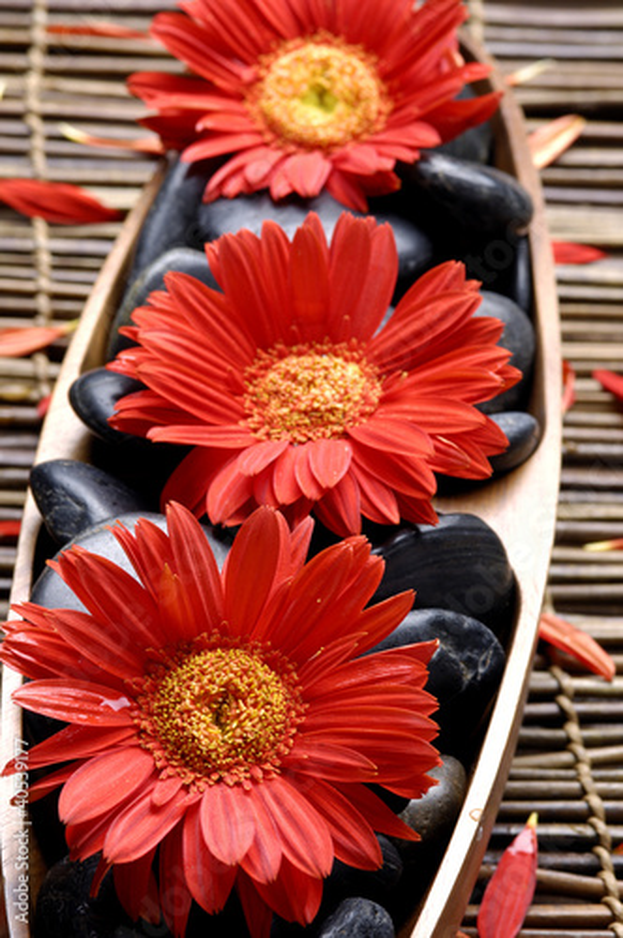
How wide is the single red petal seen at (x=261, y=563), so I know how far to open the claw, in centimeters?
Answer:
1.1 cm.
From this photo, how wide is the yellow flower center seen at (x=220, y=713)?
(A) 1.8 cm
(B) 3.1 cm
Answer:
(B)
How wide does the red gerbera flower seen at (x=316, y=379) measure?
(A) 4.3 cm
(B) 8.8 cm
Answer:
(B)
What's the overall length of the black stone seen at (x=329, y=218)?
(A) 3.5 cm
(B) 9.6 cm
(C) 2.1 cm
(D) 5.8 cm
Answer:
(D)
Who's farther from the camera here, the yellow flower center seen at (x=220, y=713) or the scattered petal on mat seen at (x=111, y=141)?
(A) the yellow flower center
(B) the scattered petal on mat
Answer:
(B)
